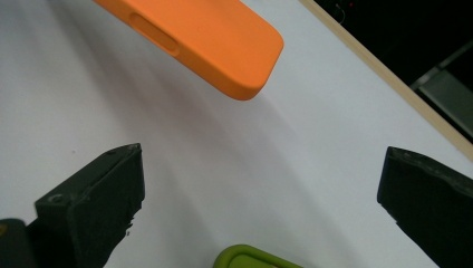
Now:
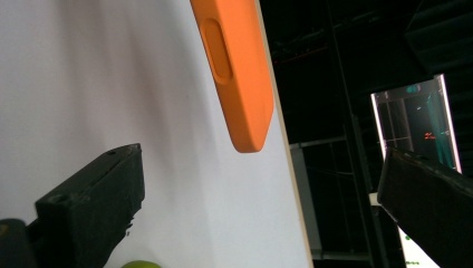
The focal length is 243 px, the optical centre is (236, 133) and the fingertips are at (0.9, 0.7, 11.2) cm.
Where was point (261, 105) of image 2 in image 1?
[248, 48]
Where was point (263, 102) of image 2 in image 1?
[252, 43]
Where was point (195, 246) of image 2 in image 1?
[300, 217]
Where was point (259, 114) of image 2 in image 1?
[244, 56]
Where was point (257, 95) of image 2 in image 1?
[234, 40]
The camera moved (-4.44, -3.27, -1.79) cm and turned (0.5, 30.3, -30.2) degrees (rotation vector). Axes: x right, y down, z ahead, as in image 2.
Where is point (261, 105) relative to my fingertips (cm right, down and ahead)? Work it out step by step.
Match in image 1: (248, 48)
Lens distortion: small
Without the rotation = (248, 48) rotated by (-0.5, -30.3, 30.2) degrees = (164, 28)
Disparity in x = 164 - 261 = -97 px
Pixels from centre = 164 - 236 = -72 px
Depth = (focal length * move right - pixels from centre * move ahead) / disparity = (243 * (-4.44) - (-72) * (-1.79)) / (-97) = (-1078.92 - 128.88) / (-97) = -1207.8 / (-97) = 12.5 cm
Right of the camera = (x - centre x) * depth / focal length = (261 - 236) * 12.5 / 243 = 1.3 cm
Down from the camera = (y - centre y) * depth / focal length = (105 - 133) * 12.5 / 243 = -1.4 cm
From the fingertips = (right, down, depth) - fingertips = (1.3, -1.4, 12.5) - (0.9, 0.7, 11.2) = (0.4, -2.1, 1.3) cm
If I closed now, would that point be between the fingertips? no
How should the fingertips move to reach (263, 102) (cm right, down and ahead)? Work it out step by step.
Match in image 1: (252, 43)
Lens distortion: small
Without the rotation = (252, 43) rotated by (-0.5, -30.3, 30.2) degrees = (170, 27)
Disparity in x = 170 - 263 = -93 px
Pixels from centre = 170 - 236 = -66 px
Depth = (focal length * move right - pixels from centre * move ahead) / disparity = (243 * (-4.44) - (-66) * (-1.79)) / (-93) = (-1078.92 - 118.14) / (-93) = -1197.06 / (-93) = 12.9 cm
Right of the camera = (x - centre x) * depth / focal length = (263 - 236) * 12.9 / 243 = 1.4 cm
Down from the camera = (y - centre y) * depth / focal length = (102 - 133) * 12.9 / 243 = -1.6 cm
From the fingertips = (right, down, depth) - fingertips = (1.4, -1.6, 12.9) - (0.9, 0.7, 11.2) = (0.5, -2.3, 1.7) cm
If I closed now, would that point be between the fingertips? no
